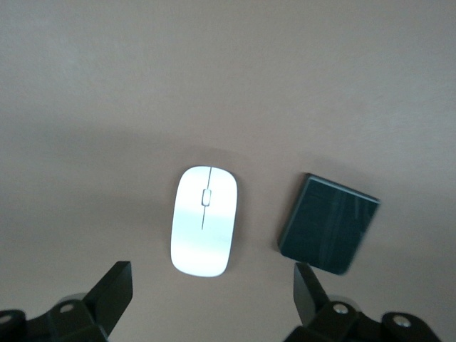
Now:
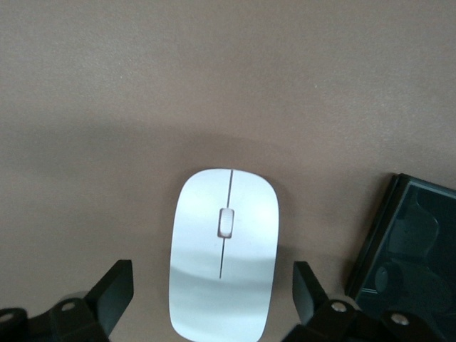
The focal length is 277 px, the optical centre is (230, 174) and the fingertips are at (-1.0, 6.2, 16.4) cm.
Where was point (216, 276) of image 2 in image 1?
[200, 228]
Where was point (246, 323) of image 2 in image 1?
[217, 259]
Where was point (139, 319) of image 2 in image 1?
[148, 260]
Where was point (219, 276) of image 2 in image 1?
[202, 228]
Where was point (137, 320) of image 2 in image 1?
[147, 261]
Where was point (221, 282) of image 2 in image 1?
[203, 231]
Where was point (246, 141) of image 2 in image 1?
[220, 150]
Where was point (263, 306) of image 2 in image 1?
[227, 249]
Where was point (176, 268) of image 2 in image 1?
[177, 222]
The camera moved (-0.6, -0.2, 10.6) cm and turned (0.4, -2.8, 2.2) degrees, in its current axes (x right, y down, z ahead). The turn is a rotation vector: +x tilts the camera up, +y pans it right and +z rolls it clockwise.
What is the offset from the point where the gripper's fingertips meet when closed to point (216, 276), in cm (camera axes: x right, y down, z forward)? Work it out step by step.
Match in image 1: (200, 228)
Lens distortion: small
With the camera's turn undone = (200, 228) rotated by (-0.4, 2.8, -2.2) degrees = (216, 231)
Disparity in y = 231 - 276 = -45 px
Pixels from centre = 231 - 174 = 57 px
Depth = (focal length * move down - pixels from centre * move ahead) / disparity = (277 * (-0.2) - 57 * 10.6) / (-45) = (-55.4 - 604.2) / (-45) = -659.6 / (-45) = 14.7 cm
Right of the camera = (x - centre x) * depth / focal length = (216 - 230) * 14.7 / 277 = -0.7 cm
Down from the camera = (y - centre y) * depth / focal length = (276 - 174) * 14.7 / 277 = 5.4 cm
Offset = (right, down, depth) - fingertips = (-0.7, 5.4, 14.7) - (-1.0, 6.2, 16.4) = (0.3, -0.8, -1.7) cm
Between the fingers? yes
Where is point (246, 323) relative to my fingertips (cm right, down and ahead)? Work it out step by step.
Match in image 1: (217, 259)
Lens distortion: small
With the camera's turn undone = (217, 259) rotated by (-0.4, 2.8, -2.2) degrees = (234, 261)
Disparity in y = 261 - 323 = -62 px
Pixels from centre = 261 - 174 = 87 px
Depth = (focal length * move down - pixels from centre * move ahead) / disparity = (277 * (-0.2) - 87 * 10.6) / (-62) = (-55.4 - 922.2) / (-62) = -977.6 / (-62) = 15.8 cm
Right of the camera = (x - centre x) * depth / focal length = (246 - 230) * 15.8 / 277 = 0.9 cm
Down from the camera = (y - centre y) * depth / focal length = (323 - 174) * 15.8 / 277 = 8.5 cm
Offset = (right, down, depth) - fingertips = (0.9, 8.5, 15.8) - (-1.0, 6.2, 16.4) = (1.9, 2.3, -0.6) cm
Between the fingers? no
